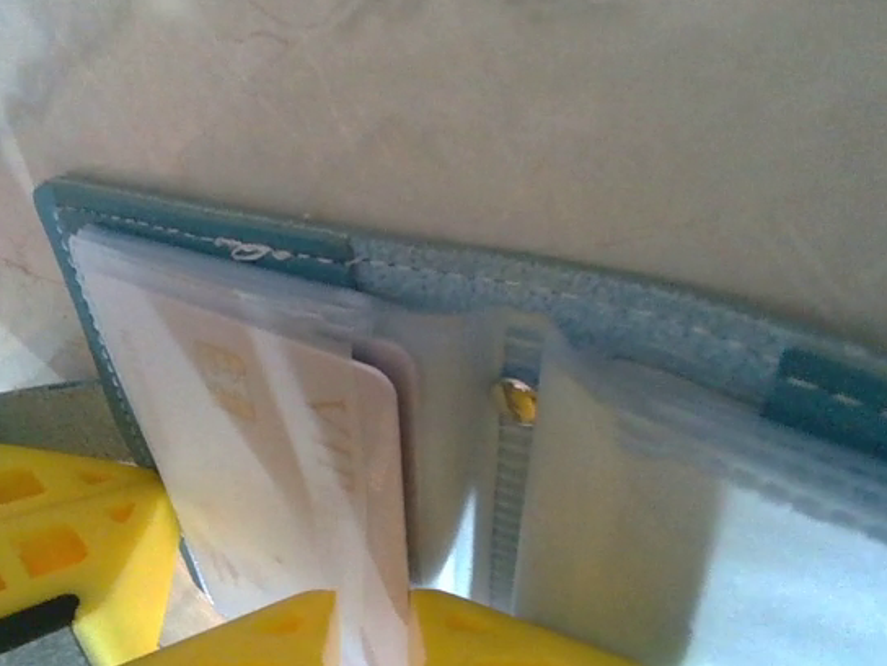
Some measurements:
Moving sideways at a steady speed, the card holder at (224, 232) would exit the picture quickest by heading which way, right or left? Answer: left
Which direction of camera yaw, left or right, would take the card holder at (224, 232) farther from the middle of the image? Answer: right
